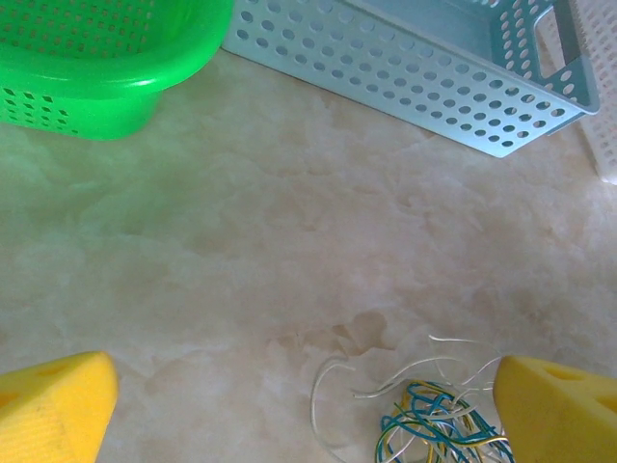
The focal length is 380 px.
Question: Down or up in the image: which way moves the gripper away from the pale blue basket at x=450, y=67?
Answer: Down

Question: Given the green basket at x=89, y=65, is the pale blue basket at x=450, y=67 left or right of it in the image?
Answer: Right

Question: Does moving the green basket at x=89, y=65 to where the pale blue basket at x=450, y=67 is mean moving it farther from the camera or closer to the camera?
Answer: Farther

